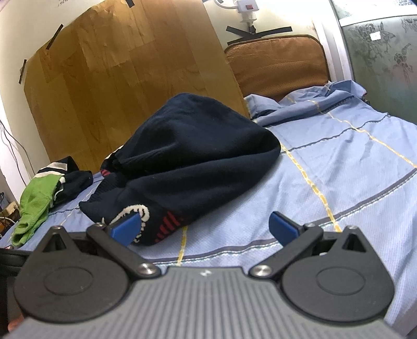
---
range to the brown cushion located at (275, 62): 43.5 centimeters
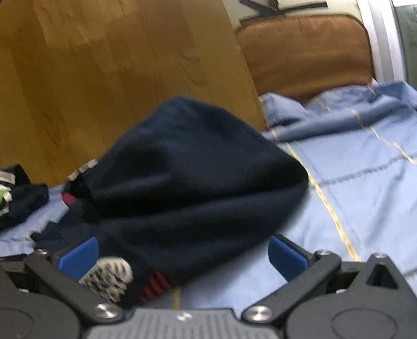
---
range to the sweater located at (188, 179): 20.8 centimeters
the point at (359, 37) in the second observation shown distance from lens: 46.5 centimeters
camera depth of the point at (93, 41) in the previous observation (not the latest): 41.8 centimeters
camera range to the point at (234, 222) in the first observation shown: 17.6 centimeters
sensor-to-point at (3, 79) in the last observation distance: 46.3 centimeters
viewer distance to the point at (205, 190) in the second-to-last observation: 19.5 centimeters
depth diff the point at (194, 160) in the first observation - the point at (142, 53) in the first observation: -22.5 centimeters
